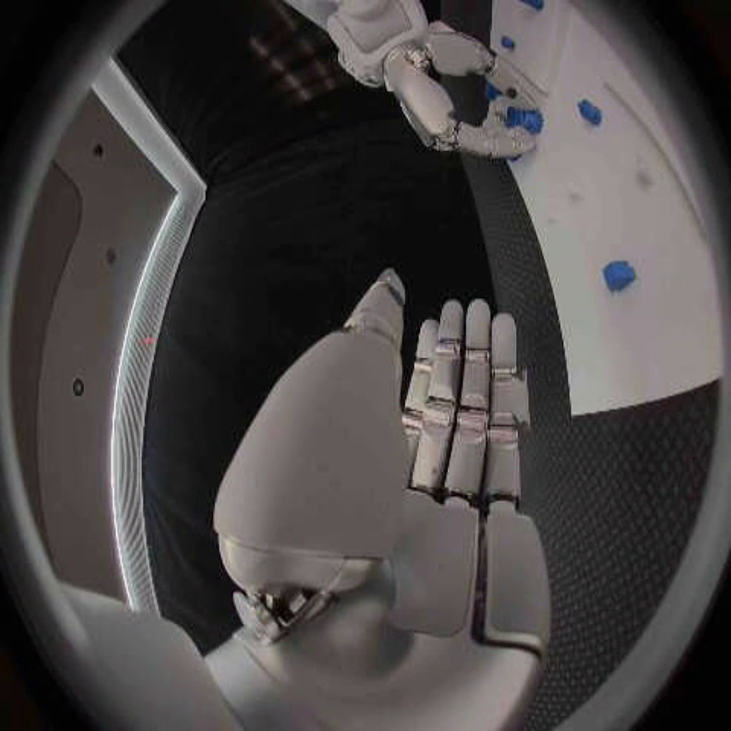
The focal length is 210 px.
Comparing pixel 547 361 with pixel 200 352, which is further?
pixel 200 352

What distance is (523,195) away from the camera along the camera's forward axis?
0.559ft

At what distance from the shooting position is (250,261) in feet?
2.786

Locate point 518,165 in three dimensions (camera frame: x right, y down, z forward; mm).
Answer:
(182, -196, 165)

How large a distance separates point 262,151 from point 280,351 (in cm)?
129.5

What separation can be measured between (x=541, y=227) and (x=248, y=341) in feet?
2.859

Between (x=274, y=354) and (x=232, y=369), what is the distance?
0.692 feet

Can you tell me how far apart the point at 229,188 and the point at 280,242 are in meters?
0.899

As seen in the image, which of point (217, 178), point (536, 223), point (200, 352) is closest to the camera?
point (536, 223)

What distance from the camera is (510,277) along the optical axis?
22.6cm

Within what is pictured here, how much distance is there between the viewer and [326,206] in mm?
832

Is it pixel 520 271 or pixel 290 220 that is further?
pixel 290 220

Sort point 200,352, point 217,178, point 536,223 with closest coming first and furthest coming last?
point 536,223
point 200,352
point 217,178

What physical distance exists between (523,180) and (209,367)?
106.2cm

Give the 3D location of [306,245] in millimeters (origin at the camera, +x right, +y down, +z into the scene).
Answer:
(-262, -407, 796)

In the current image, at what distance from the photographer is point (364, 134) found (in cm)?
91.1

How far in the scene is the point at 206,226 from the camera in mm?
1039

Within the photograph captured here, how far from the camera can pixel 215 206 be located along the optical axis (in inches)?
42.39

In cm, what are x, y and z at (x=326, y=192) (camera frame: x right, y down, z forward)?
(-20.5, -67.4, 85.8)

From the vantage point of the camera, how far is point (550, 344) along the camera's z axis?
15.7 centimetres

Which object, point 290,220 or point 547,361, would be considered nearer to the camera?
point 547,361

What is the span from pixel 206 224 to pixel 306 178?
805 millimetres

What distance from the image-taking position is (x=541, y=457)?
0.536ft
